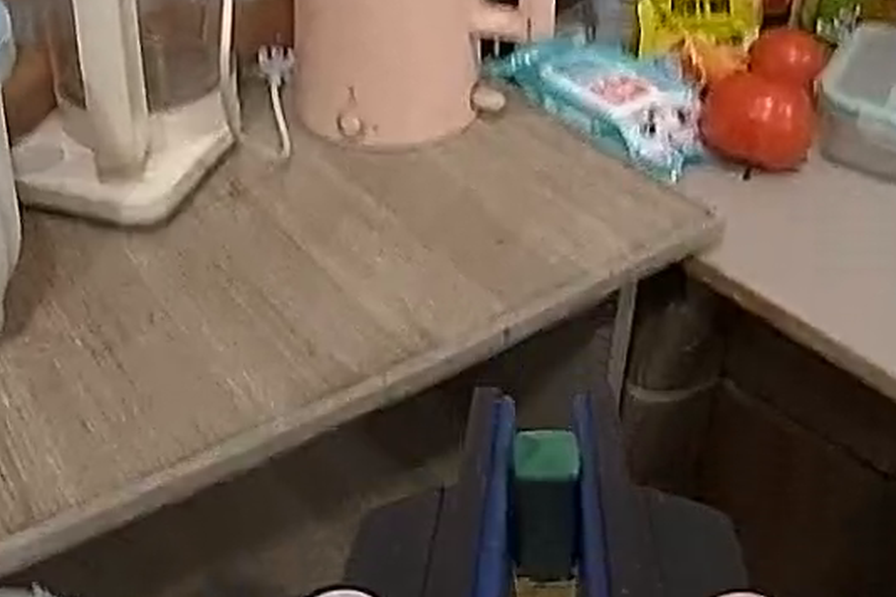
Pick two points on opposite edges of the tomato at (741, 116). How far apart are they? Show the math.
Actual span ≈ 9.2 cm
Opposite edges: (703, 106), (812, 134)
Span in pixels = √((812 - 703)² + (134 - 106)²) = 113 px
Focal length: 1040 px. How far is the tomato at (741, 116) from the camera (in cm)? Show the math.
Depth = focal length × actual span / span in pixels = 1040 × 9.2 / 113 = 84.7 cm
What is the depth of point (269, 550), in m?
0.840
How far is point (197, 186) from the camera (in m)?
0.703
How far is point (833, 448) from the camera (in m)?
0.839
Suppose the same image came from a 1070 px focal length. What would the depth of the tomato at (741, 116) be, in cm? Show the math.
Depth = focal length × actual span / span in pixels = 1070 × 9.2 / 113 = 87.1 cm
